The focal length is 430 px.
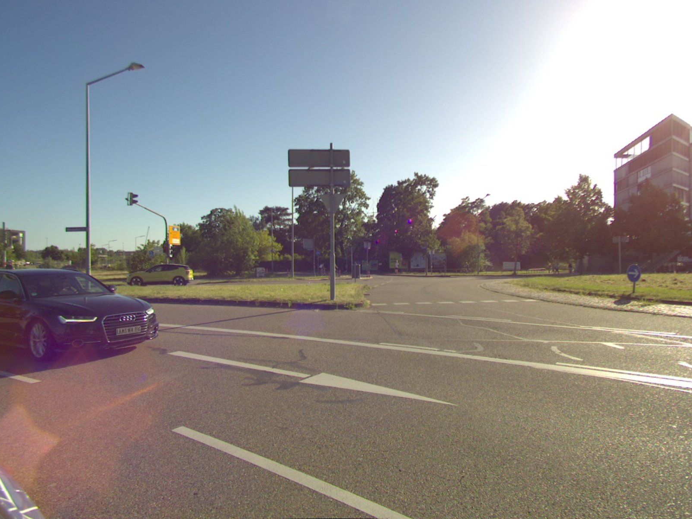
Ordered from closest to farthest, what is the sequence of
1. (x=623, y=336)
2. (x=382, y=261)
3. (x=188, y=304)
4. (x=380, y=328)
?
(x=623, y=336)
(x=380, y=328)
(x=188, y=304)
(x=382, y=261)

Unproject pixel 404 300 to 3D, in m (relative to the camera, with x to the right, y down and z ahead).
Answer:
(2.10, 1.45, 15.69)

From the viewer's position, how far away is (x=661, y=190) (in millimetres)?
56907

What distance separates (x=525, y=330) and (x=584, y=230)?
55.1 meters

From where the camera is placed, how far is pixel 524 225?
58.1 meters

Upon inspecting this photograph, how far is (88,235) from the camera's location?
64.8 feet

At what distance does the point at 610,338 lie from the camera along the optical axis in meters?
7.77

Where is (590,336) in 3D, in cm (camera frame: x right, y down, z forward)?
(437, 133, 783)

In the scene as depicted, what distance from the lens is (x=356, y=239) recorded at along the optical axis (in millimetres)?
75121

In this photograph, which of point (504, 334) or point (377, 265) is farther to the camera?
point (377, 265)

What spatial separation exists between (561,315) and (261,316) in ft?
24.9

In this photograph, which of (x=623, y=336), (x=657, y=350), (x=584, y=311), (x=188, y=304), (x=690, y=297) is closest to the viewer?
(x=657, y=350)

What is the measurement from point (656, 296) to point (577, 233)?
1888 inches

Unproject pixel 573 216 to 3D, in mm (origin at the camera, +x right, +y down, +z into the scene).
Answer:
(29498, -5409, 56627)

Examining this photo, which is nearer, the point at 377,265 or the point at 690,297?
the point at 690,297

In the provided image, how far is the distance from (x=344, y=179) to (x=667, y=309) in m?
9.37

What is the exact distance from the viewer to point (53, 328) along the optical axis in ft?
23.2

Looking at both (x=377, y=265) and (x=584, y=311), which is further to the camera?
(x=377, y=265)

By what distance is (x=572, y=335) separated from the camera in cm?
796

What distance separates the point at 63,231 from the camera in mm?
19690

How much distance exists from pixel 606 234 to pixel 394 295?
47.7 m

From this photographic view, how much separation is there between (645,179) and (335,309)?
205ft

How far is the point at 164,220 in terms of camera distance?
34411 millimetres
